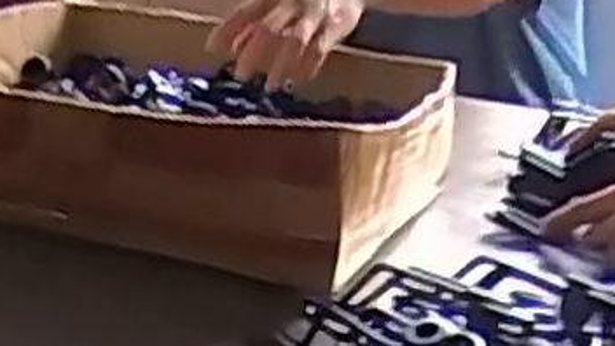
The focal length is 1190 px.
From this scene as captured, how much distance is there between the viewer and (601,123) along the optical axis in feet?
3.556

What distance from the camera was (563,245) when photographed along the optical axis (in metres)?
1.010

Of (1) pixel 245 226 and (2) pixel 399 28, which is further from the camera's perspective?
(2) pixel 399 28

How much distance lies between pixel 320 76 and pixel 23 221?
12.40 inches

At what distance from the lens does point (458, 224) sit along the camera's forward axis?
107.0cm

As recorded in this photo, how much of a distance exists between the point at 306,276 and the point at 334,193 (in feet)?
0.268

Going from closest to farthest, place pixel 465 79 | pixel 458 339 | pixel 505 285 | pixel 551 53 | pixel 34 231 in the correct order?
pixel 458 339 < pixel 505 285 < pixel 34 231 < pixel 465 79 < pixel 551 53

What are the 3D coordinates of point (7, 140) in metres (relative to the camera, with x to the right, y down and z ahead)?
(-0.236, -0.026, 0.934)

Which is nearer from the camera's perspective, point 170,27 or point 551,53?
point 170,27

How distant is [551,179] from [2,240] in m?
0.500

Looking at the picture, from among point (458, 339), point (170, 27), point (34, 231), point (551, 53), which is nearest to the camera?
point (458, 339)

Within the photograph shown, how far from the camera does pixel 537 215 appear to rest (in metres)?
1.043

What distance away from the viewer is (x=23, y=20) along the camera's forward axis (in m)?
1.165

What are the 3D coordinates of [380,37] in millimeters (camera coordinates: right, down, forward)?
(66, -124, 1103)

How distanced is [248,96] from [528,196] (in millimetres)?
268

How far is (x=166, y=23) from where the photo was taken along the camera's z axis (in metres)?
1.202

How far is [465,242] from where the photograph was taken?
42.22 inches

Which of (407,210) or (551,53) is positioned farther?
(551,53)

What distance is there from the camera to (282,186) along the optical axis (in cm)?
87.2

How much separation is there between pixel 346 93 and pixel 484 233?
212mm

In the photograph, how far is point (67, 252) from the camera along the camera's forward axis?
3.433ft

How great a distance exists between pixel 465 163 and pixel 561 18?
45.9 centimetres

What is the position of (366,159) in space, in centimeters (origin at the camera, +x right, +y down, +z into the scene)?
(4.4, -1.0, 89.8)
